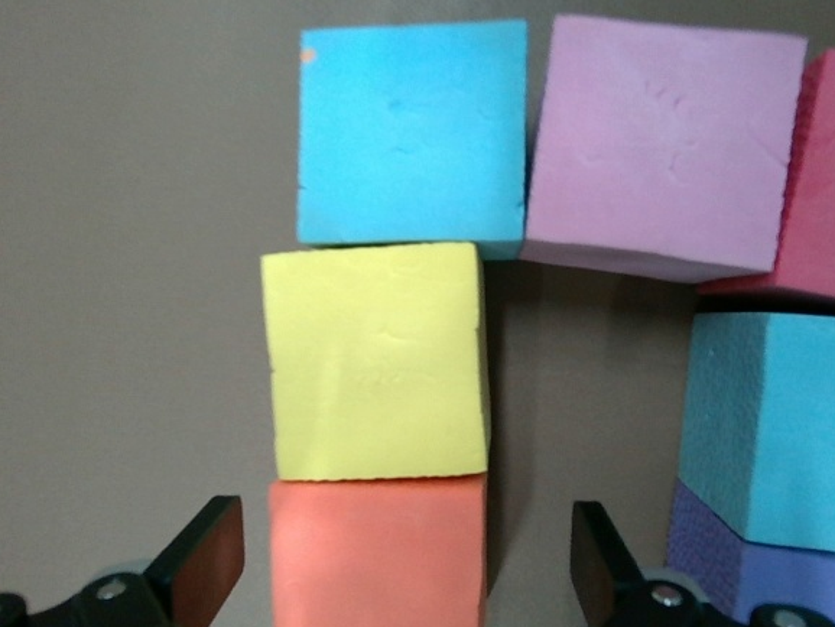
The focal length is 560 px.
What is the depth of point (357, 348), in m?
0.151
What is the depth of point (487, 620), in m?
0.208
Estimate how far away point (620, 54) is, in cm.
14.1
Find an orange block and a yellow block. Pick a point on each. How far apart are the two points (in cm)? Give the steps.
Orange block: at (380, 571), depth ≈ 15.2 cm
Yellow block: at (374, 363), depth ≈ 15.0 cm
Difference in the image plane ≈ 5.7 cm
Depth difference = 15.2 - 15.0 = 0.2 cm
Total distance = sqrt(difference in the image plane^2 + depth difference^2) = sqrt(5.7^2 + 0.2^2) = 5.7 cm
